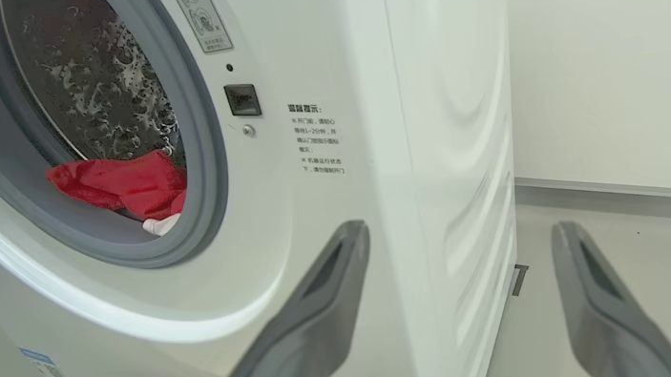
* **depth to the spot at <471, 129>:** 488 mm
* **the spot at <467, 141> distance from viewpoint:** 475 mm
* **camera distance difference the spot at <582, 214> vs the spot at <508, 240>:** 178 mm
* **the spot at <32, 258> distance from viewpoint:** 572 mm
